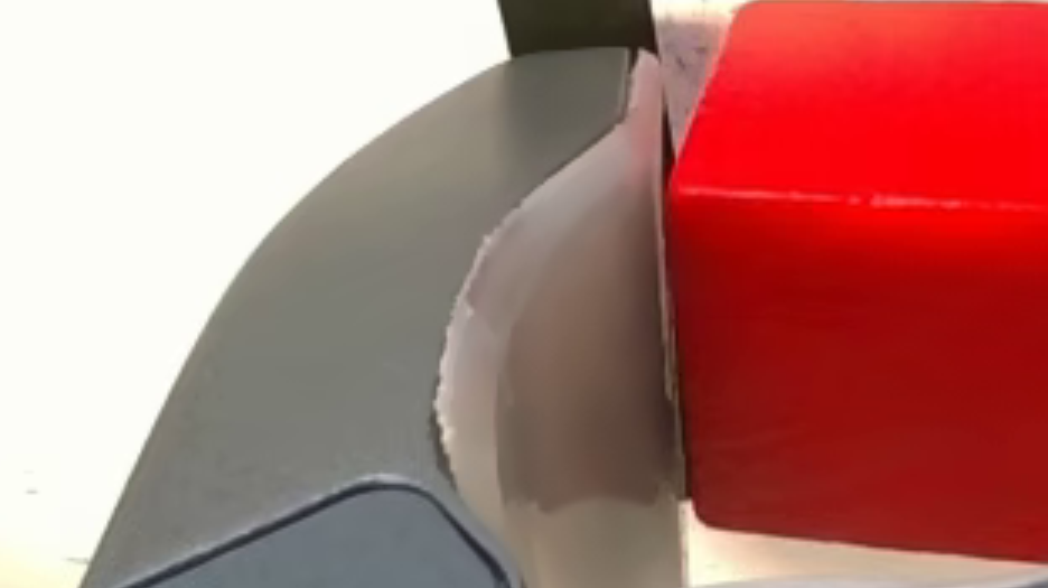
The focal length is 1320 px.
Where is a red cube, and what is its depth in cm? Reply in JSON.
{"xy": [908, 193], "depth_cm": 10.7}
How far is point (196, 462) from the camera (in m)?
0.078
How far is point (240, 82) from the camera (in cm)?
16.6
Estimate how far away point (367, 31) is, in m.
0.158
